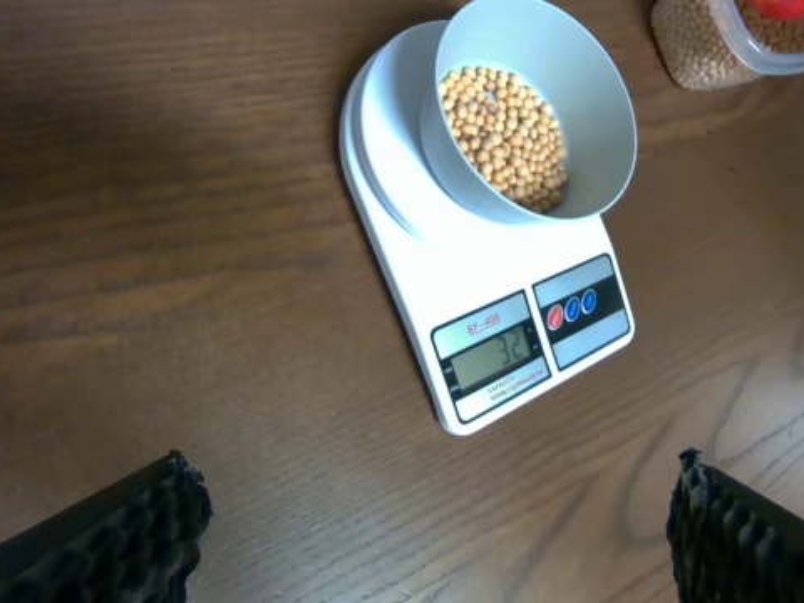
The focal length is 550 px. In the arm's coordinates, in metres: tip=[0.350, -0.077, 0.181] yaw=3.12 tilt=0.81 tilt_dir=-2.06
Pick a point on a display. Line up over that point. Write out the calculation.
Display: pixel (503, 350)
Spot straight below the gripper: (267, 457)
Offset right in the image ~ 0.122 m
Offset up in the image ~ 0.059 m
Image right, in the arm's axes = (cos(yaw), sin(yaw)) = (cos(3.12), sin(3.12)) = (-1.000, 0.022)
Image up, in the arm's axes = (-sin(yaw), cos(yaw)) = (-0.022, -1.000)
Move = offset right * image right + offset up * image up = 0.122 * (-1.000, 0.022) + 0.059 * (-0.022, -1.000) = (-0.123, -0.056) m
New position = tip + move = (0.350, -0.077) + (-0.123, -0.056) = (0.227, -0.133) m
Distance to move = sqrt((-0.123)**2 + (-0.056)**2) = 0.135 m
Already lined up (within 0.02 m)? 0.135 >= 0.02, so no
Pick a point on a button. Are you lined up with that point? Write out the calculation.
Button: pixel (590, 298)
Spot straight below the gripper: (267, 457)
Offset right in the image ~ 0.185 m
Offset up in the image ~ 0.096 m
Image right, in the arm's axes = (cos(yaw), sin(yaw)) = (cos(3.12), sin(3.12)) = (-1.000, 0.022)
Image up, in the arm's axes = (-sin(yaw), cos(yaw)) = (-0.022, -1.000)
Move = offset right * image right + offset up * image up = 0.185 * (-1.000, 0.022) + 0.096 * (-0.022, -1.000) = (-0.187, -0.092) m
New position = tip + move = (0.350, -0.077) + (-0.187, -0.092) = (0.163, -0.169) m
Distance to move = sqrt((-0.187)**2 + (-0.092)**2) = 0.208 m
Lined up (within 0.02 m)? 0.208 >= 0.02, so no
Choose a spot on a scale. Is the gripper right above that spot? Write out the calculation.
Scale: pixel (508, 290)
Spot straight below the gripper: (267, 457)
Offset right in the image ~ 0.122 m
Offset up in the image ~ 0.093 m
Image right, in the arm's axes = (cos(yaw), sin(yaw)) = (cos(3.12), sin(3.12)) = (-1.000, 0.022)
Image up, in the arm's axes = (-sin(yaw), cos(yaw)) = (-0.022, -1.000)
Move = offset right * image right + offset up * image up = 0.122 * (-1.000, 0.022) + 0.093 * (-0.022, -1.000) = (-0.124, -0.090) m
New position = tip + move = (0.350, -0.077) + (-0.124, -0.090) = (0.226, -0.167) m
Distance to move = sqrt((-0.124)**2 + (-0.090)**2) = 0.153 m
Lined up (within 0.02 m)? 0.153 >= 0.02, so no
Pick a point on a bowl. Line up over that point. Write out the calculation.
Bowl: pixel (518, 36)
Spot straight below the gripper: (267, 457)
Offset right in the image ~ 0.099 m
Offset up in the image ~ 0.220 m
Image right, in the arm's axes = (cos(yaw), sin(yaw)) = (cos(3.12), sin(3.12)) = (-1.000, 0.022)
Image up, in the arm's axes = (-sin(yaw), cos(yaw)) = (-0.022, -1.000)
Move = offset right * image right + offset up * image up = 0.099 * (-1.000, 0.022) + 0.220 * (-0.022, -1.000) = (-0.104, -0.218) m
New position = tip + move = (0.350, -0.077) + (-0.104, -0.218) = (0.246, -0.295) m
Distance to move = sqrt((-0.104)**2 + (-0.218)**2) = 0.242 m
Already lined up (within 0.02 m)? 0.242 >= 0.02, so no
